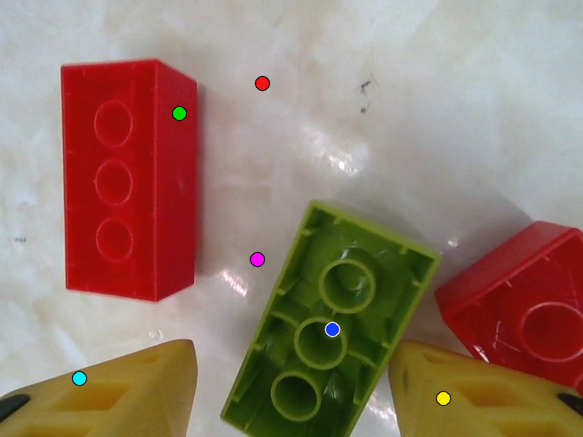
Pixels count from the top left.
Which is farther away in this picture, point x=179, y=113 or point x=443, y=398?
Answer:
Point x=179, y=113.
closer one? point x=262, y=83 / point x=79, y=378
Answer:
Point x=79, y=378.
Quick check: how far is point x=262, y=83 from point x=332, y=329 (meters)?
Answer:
~0.073 m.
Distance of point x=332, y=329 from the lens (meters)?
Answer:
~0.091 m.
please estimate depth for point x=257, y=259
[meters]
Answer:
~0.113 m.
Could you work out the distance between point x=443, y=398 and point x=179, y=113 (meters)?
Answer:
~0.093 m.
